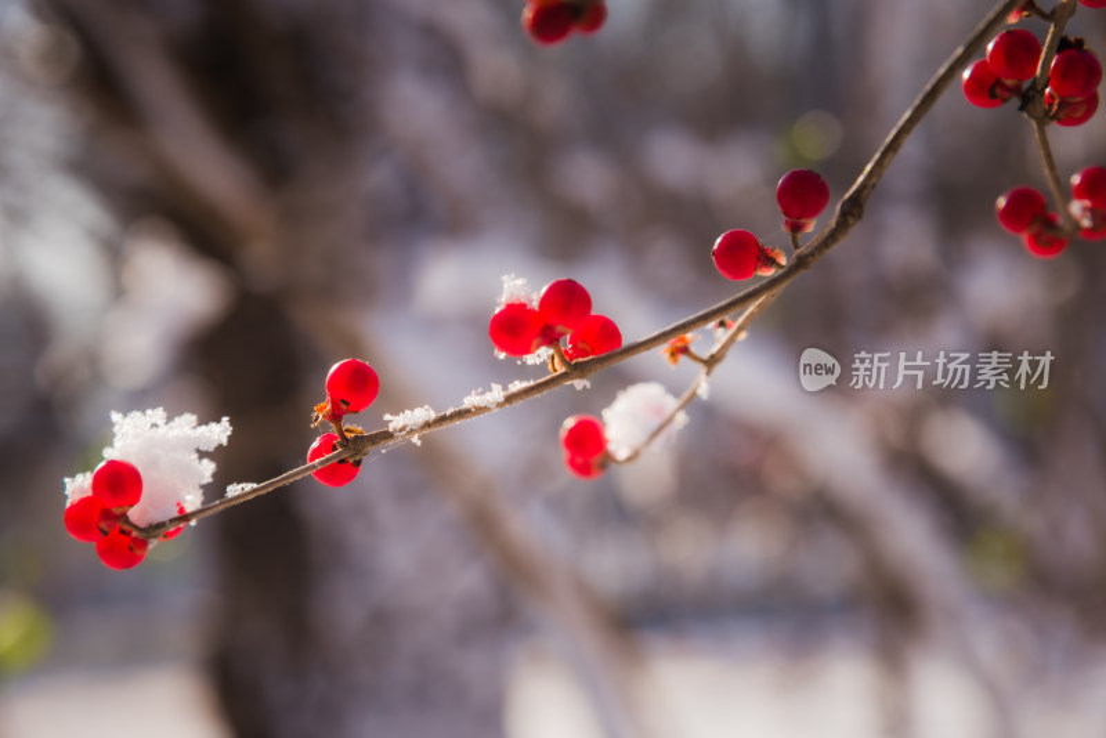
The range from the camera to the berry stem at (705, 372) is 12.7cm.
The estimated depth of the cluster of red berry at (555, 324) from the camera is 12.7cm.
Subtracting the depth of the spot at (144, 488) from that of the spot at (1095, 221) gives 2.0cm.
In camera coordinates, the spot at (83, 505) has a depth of 12.9cm.
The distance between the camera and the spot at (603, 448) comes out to 15.5cm.
